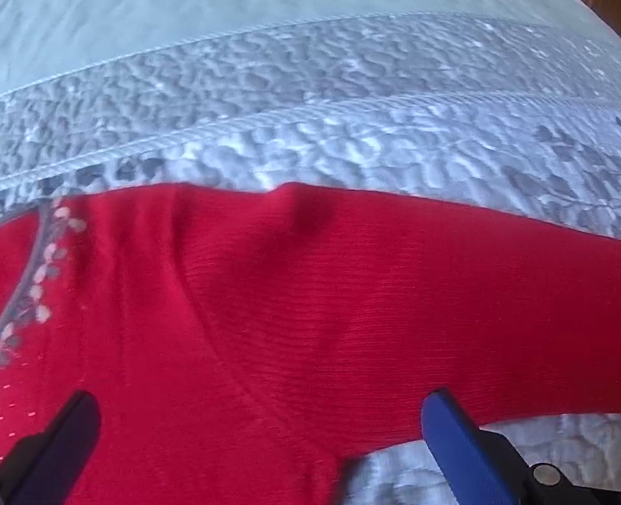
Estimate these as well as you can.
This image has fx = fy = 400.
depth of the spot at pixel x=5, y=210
24.5 cm, roughly.

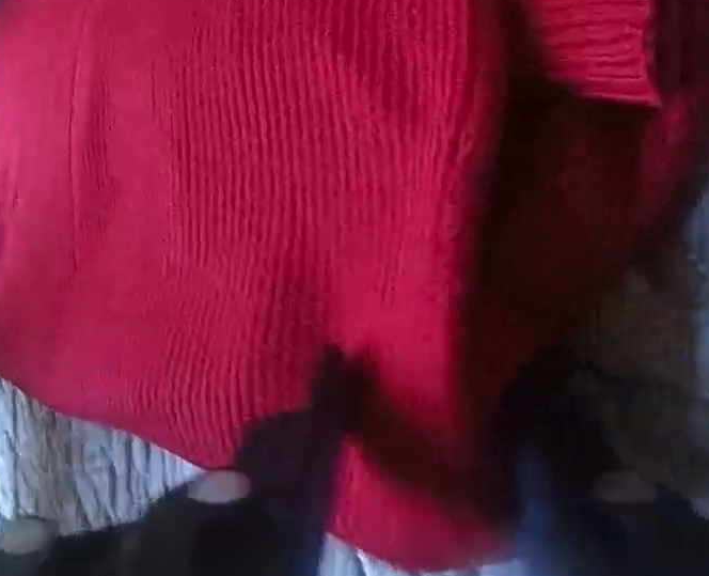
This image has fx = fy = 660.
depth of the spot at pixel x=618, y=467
7.9 cm, roughly.

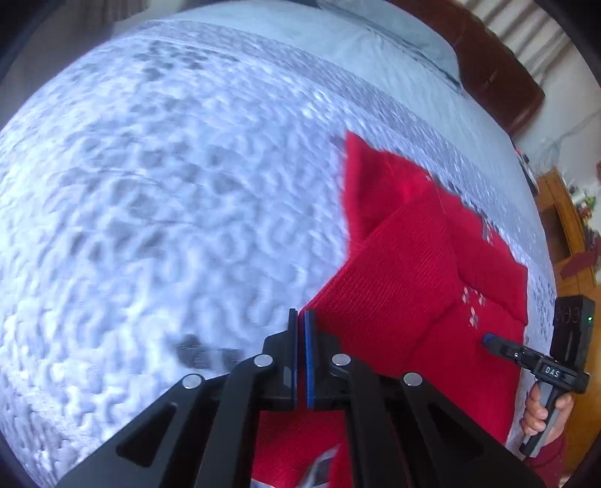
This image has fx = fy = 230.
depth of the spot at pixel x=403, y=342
17.5 cm, roughly.

